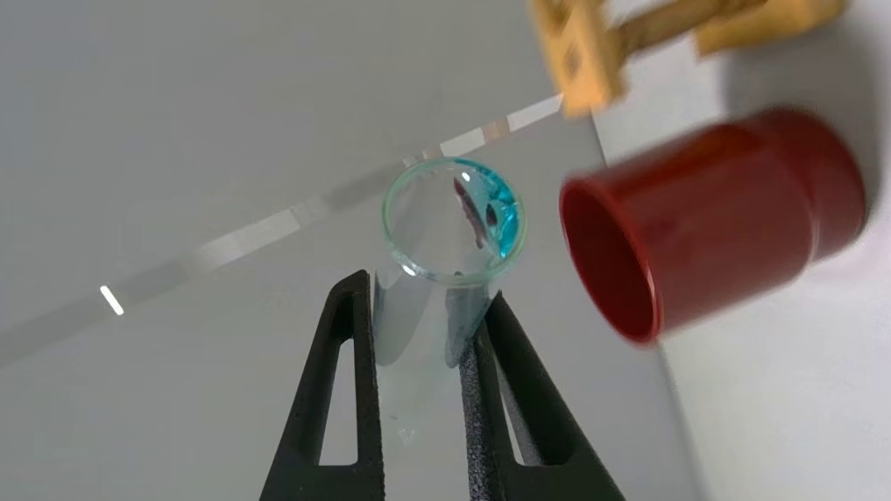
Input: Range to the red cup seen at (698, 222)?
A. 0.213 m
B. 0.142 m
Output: A. 0.213 m
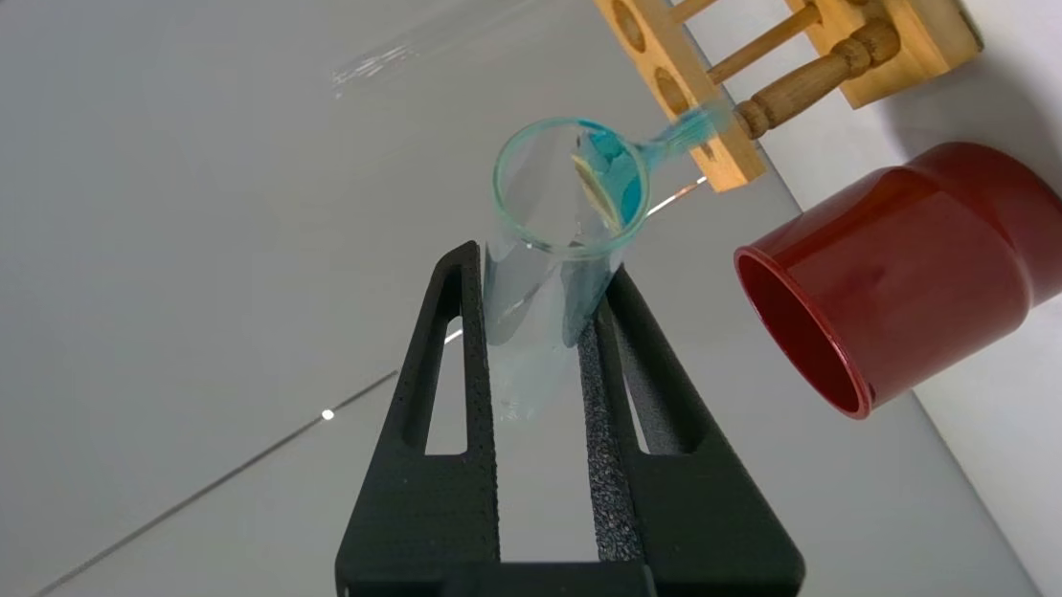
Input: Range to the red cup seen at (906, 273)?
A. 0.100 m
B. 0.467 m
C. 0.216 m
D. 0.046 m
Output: C. 0.216 m
